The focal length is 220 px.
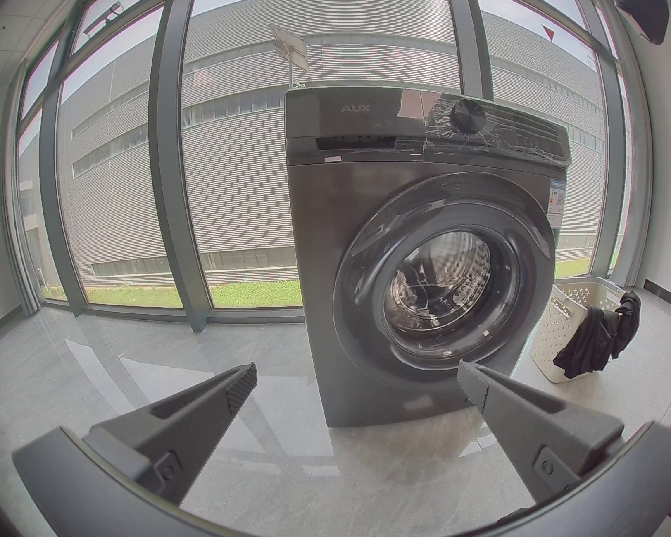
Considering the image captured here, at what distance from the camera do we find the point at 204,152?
88.4 cm

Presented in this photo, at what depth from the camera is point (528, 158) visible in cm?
27.3

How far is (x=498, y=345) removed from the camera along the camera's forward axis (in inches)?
16.02

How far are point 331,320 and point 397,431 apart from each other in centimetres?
46.5

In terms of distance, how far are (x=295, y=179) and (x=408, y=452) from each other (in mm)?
733

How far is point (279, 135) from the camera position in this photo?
865mm

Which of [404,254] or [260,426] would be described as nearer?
[404,254]

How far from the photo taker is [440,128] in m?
0.268

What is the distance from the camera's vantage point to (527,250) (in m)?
0.318

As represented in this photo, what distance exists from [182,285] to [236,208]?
479 millimetres

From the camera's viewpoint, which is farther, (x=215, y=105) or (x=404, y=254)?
(x=215, y=105)

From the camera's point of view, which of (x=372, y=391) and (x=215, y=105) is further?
(x=215, y=105)

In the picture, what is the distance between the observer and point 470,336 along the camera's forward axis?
0.441m

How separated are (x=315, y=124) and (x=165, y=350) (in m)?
1.253

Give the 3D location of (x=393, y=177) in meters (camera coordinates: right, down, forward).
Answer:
(0.089, -0.141, 0.306)

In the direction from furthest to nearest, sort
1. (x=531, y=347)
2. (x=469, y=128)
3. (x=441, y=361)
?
(x=531, y=347), (x=441, y=361), (x=469, y=128)

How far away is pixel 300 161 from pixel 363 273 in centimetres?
20.0

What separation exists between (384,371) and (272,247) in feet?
2.729

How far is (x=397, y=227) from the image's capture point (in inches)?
12.20

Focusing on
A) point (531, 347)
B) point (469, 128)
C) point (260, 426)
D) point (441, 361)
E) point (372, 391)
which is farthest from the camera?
point (531, 347)

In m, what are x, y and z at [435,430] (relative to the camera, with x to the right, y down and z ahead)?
(0.296, 0.503, 0.526)

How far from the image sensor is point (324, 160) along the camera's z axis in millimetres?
300

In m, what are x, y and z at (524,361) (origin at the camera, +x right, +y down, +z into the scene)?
(0.791, 0.409, 0.673)
